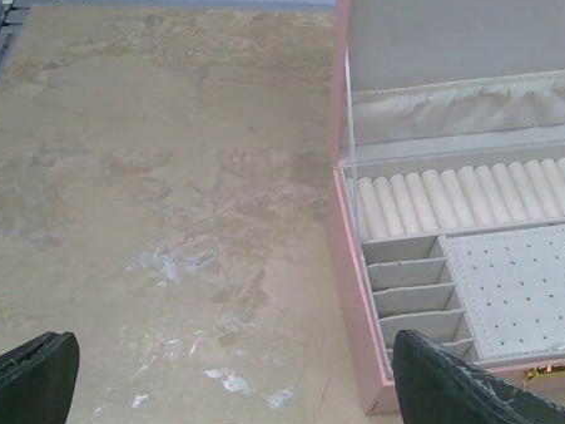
Measured at the fingertips, my distance to the pink quilted box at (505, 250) is 29.8 cm.
